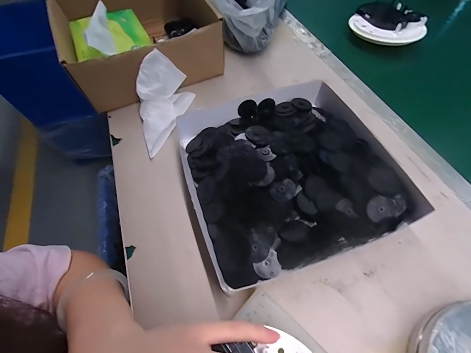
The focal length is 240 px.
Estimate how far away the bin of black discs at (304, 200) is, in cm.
27.1
